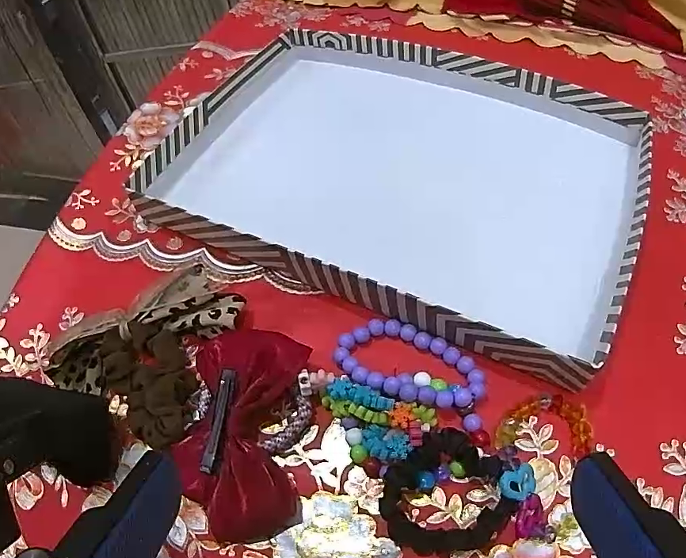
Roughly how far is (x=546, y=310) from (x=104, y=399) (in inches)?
10.27

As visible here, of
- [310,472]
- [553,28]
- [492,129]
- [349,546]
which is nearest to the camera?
[349,546]

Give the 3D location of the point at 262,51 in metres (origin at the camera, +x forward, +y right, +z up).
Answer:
(0.406, -0.074, 0.207)

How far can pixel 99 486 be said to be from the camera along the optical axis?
0.805 ft

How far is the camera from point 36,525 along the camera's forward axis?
0.234 metres

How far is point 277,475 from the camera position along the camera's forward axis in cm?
22.4

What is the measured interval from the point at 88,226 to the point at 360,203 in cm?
22.3

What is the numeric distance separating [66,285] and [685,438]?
0.429 meters

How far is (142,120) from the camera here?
42.0cm

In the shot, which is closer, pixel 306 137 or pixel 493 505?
pixel 493 505

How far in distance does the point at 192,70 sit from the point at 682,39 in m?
0.538

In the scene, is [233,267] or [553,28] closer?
[233,267]

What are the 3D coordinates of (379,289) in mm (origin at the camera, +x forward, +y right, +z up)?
(252, 19, -6)

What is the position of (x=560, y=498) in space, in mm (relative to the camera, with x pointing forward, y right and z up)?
(210, 109, -109)

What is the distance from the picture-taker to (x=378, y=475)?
0.229 meters

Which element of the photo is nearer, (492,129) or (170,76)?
(492,129)

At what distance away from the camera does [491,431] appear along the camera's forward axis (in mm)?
235

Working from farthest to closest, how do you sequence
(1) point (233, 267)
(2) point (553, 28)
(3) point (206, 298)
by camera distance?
(2) point (553, 28) > (1) point (233, 267) > (3) point (206, 298)

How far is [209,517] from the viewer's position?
8.55 inches

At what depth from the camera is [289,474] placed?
0.774 ft

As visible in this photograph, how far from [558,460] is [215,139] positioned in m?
0.350

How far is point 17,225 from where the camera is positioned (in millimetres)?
1660

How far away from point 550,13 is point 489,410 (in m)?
0.449
